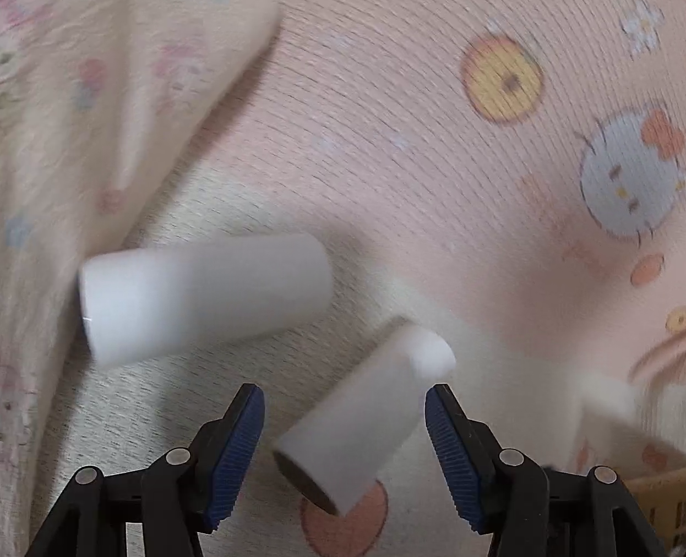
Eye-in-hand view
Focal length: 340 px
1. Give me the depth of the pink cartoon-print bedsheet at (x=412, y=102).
About 19.8 cm.
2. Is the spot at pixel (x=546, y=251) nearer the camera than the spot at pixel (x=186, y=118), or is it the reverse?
The spot at pixel (x=186, y=118) is nearer the lens.
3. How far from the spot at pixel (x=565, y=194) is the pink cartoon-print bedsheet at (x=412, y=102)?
approx 16.9 cm
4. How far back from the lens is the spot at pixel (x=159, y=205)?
The camera is 15.4 cm from the spot at pixel (x=159, y=205).
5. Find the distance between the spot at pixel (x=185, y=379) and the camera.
Maybe 13.2 cm.
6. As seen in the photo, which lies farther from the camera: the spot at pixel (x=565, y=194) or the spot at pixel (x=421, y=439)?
I think the spot at pixel (x=565, y=194).
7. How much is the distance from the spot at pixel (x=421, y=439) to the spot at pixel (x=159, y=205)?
That's roughly 20.3 cm.
